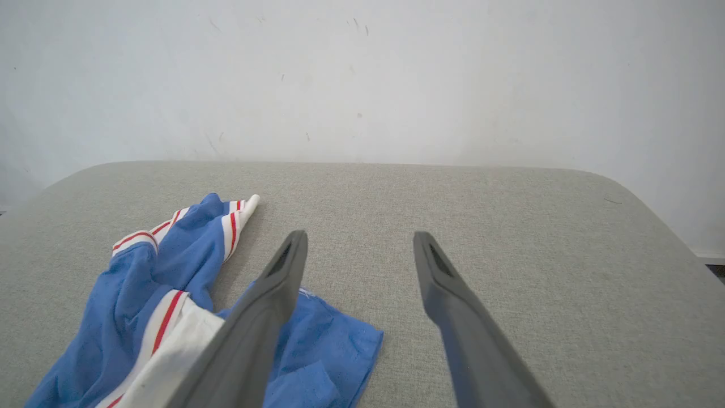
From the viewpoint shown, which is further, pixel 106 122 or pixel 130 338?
pixel 106 122

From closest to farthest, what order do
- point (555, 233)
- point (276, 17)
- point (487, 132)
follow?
point (555, 233), point (276, 17), point (487, 132)

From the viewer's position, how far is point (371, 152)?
0.640 m

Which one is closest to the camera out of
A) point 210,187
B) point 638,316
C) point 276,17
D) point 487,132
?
point 638,316

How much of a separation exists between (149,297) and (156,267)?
0.030m

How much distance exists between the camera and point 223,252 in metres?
0.277

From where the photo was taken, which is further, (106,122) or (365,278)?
(106,122)

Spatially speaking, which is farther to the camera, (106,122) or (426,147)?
(106,122)

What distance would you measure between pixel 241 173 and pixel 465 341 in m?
0.483

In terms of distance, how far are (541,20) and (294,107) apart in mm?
476

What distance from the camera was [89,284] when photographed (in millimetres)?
290

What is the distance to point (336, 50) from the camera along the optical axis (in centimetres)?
52.0

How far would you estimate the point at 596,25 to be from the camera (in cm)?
42.4

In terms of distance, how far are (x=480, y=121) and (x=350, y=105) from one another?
0.867ft

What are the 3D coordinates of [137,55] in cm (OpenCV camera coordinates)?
(-49.3, -32.8, 59.6)

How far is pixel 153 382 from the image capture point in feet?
0.575

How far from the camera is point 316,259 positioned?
29.3 cm

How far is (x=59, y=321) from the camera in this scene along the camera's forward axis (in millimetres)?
258

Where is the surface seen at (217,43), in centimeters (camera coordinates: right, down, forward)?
(-28.8, -32.2, 55.1)

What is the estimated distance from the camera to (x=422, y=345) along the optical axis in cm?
21.9

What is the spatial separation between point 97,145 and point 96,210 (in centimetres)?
55.9

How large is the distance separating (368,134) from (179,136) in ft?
1.621

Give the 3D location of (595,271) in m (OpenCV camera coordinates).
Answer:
(0.234, 0.068, 0.271)
